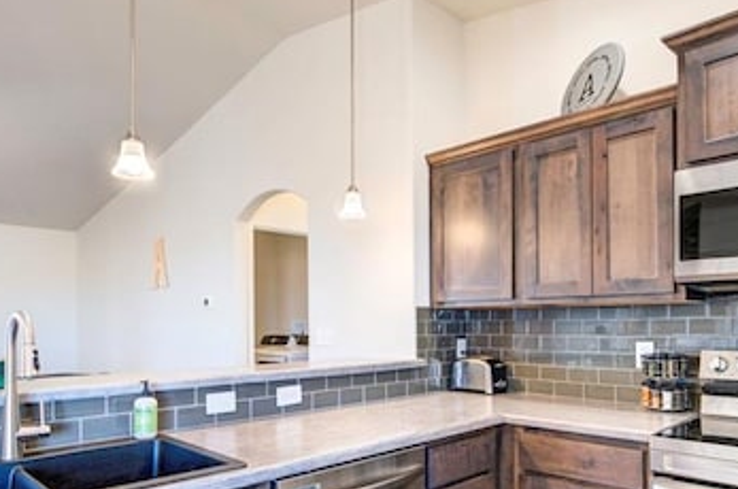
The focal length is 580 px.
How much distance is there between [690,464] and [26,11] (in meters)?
3.88

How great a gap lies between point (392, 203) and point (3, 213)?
4.44 metres

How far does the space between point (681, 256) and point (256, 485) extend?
1756 mm

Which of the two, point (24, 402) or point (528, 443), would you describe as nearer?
point (24, 402)

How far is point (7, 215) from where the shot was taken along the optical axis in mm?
5784

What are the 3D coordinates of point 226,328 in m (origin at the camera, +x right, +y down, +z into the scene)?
(-1.07, 0.66, 4.33)

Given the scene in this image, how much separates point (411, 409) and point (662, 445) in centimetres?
102

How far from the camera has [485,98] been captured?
11.3 feet

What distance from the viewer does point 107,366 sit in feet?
18.5

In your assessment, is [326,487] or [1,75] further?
[1,75]

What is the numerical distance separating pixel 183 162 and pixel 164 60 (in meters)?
1.00

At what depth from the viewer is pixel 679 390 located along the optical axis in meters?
2.37

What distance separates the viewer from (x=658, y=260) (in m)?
2.29

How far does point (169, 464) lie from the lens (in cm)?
180

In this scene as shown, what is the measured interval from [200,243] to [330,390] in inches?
97.5

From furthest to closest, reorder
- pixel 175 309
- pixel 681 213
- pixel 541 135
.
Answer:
pixel 175 309, pixel 541 135, pixel 681 213

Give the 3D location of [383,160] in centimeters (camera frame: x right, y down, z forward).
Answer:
(9, -44, 327)

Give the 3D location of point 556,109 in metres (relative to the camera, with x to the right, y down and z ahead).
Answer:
(0.99, -0.69, 3.17)

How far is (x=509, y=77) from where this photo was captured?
336cm

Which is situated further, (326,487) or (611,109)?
(611,109)

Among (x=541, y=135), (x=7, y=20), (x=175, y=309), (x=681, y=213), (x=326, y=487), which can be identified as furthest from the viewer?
(x=175, y=309)

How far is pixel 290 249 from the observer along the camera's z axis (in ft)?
24.9

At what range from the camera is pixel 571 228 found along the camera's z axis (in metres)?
2.58
